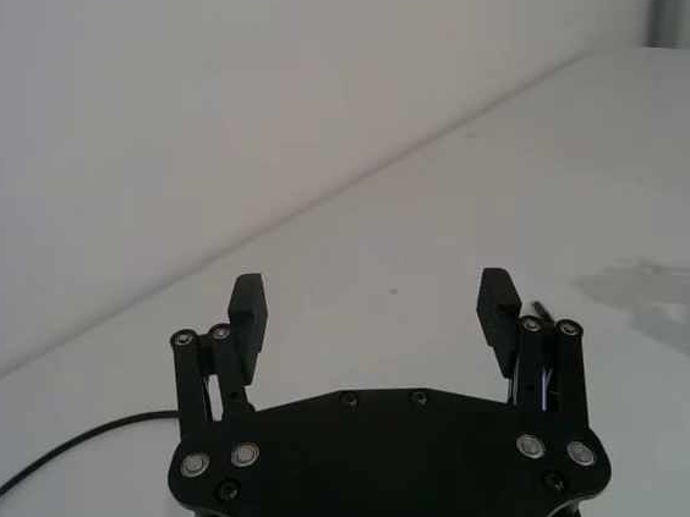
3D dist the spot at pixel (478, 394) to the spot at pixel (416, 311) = 3.4 inches
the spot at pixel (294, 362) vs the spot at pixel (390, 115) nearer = the spot at pixel (294, 362)
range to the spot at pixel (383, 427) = 4.1 inches
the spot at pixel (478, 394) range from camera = 11.4 inches
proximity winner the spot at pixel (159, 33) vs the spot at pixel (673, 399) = the spot at pixel (673, 399)
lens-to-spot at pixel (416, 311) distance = 14.2 inches
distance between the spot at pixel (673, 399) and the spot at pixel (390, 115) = 15.9 inches
